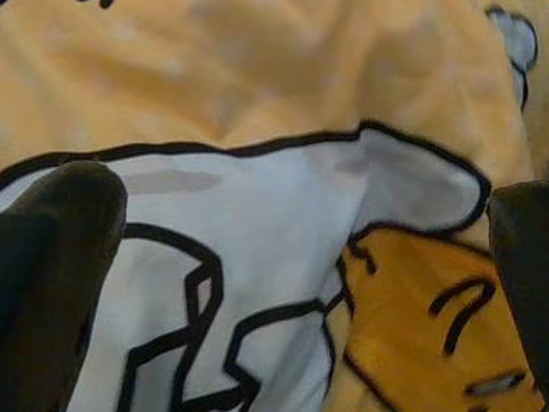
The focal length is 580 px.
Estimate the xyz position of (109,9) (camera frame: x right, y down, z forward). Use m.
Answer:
(-0.067, -0.079, 0.226)

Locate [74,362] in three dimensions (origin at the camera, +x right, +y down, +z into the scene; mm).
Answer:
(-28, 22, 84)

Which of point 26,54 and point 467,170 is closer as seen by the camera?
point 26,54

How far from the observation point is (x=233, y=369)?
0.22 metres

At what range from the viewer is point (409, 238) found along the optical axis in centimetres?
29.5

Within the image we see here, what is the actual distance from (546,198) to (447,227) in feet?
0.65

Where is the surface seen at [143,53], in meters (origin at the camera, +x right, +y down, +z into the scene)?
(-0.053, -0.061, 0.228)

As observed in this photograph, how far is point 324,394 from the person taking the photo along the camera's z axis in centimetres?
27.2

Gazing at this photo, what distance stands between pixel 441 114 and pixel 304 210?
8.1cm

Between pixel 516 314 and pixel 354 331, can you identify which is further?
pixel 354 331

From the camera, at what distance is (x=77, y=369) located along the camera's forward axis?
0.09m

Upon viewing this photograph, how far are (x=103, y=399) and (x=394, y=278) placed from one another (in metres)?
0.17

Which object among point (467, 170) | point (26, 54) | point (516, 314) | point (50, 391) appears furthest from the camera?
point (467, 170)

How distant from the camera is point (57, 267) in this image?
2.89 inches

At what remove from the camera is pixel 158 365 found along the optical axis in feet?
0.65

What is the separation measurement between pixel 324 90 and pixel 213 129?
0.183 feet

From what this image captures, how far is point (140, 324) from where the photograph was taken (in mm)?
195

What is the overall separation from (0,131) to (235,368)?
11.9 centimetres

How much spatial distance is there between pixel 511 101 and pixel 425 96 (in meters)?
0.04

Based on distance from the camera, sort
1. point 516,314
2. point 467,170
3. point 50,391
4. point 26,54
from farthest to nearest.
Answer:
point 467,170 → point 26,54 → point 516,314 → point 50,391

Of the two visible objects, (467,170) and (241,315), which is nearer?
(241,315)

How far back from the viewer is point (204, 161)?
8.98 inches

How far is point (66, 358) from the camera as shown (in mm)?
79
